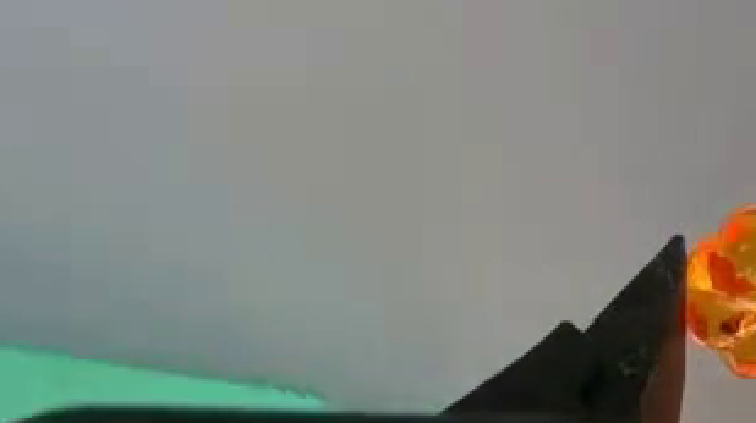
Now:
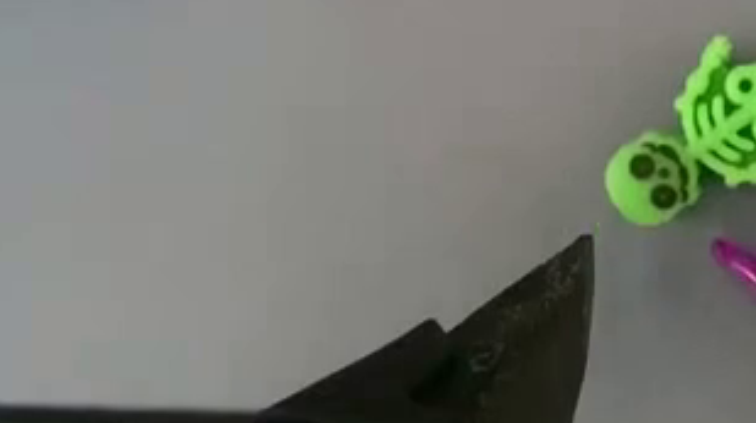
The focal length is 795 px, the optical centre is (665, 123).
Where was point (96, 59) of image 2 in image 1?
out of view
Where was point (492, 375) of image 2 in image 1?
on the gripper
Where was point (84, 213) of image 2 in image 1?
out of view
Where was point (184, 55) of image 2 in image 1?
out of view
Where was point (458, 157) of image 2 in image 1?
out of view
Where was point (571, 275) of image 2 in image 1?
on the gripper
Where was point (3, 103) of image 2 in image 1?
out of view
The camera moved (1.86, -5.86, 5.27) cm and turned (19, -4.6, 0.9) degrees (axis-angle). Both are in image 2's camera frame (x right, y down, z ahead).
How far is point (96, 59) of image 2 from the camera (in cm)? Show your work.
In image 1: out of view, so can't triangulate
Depth by eye ≈ 11.7 cm
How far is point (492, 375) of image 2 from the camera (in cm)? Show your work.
In image 1: it moves with the camera, so can't triangulate
Depth by eye ≈ 6.5 cm
